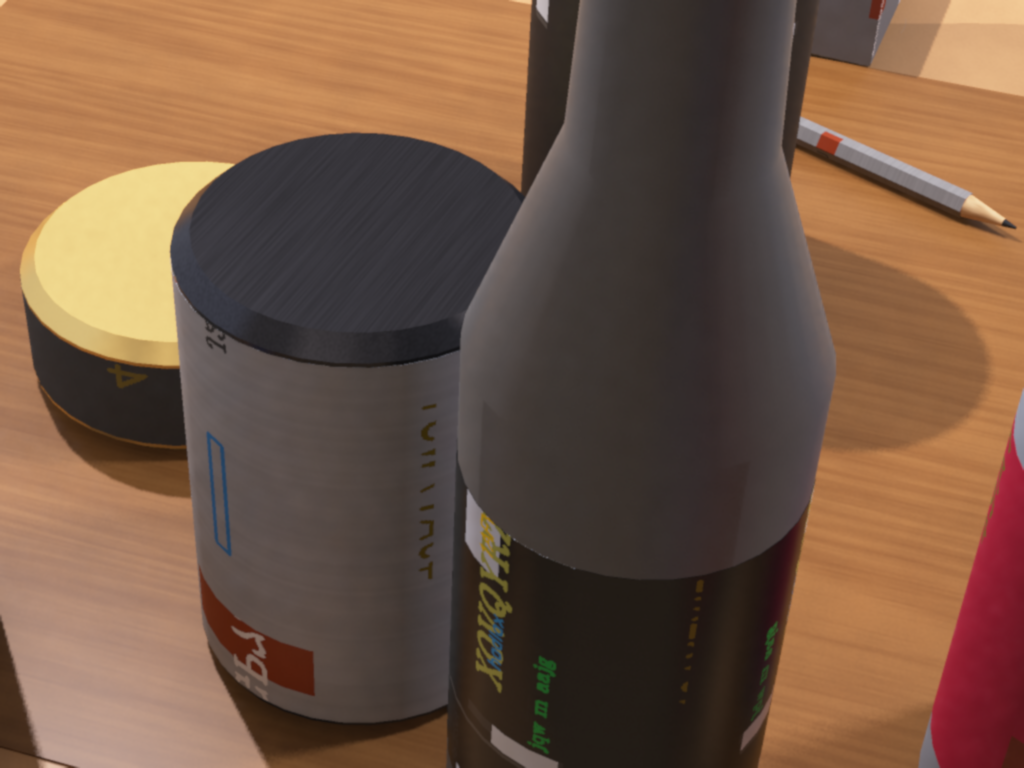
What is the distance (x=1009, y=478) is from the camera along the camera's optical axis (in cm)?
35.8

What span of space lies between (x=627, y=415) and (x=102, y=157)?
1.115 feet

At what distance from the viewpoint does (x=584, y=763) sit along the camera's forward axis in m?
0.332

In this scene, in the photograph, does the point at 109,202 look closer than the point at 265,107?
Yes

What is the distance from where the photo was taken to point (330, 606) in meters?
0.395

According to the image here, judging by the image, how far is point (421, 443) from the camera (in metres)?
0.369

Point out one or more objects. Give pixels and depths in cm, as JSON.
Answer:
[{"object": "can", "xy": [331, 412], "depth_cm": 36.0}]

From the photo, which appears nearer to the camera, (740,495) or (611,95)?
(611,95)

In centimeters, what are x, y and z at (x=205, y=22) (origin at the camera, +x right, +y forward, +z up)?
(-10.2, 64.8, 12.1)

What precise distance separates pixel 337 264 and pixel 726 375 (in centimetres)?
10.9

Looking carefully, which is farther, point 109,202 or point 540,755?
point 109,202

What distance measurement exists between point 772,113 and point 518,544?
8.1 cm

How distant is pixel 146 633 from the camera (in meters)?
0.442

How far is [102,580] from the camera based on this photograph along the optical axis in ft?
1.488

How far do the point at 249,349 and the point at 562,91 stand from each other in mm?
166

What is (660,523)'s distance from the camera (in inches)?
11.59

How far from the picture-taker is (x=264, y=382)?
36.0 centimetres

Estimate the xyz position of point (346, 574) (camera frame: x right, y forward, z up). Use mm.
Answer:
(-33, 388, -38)
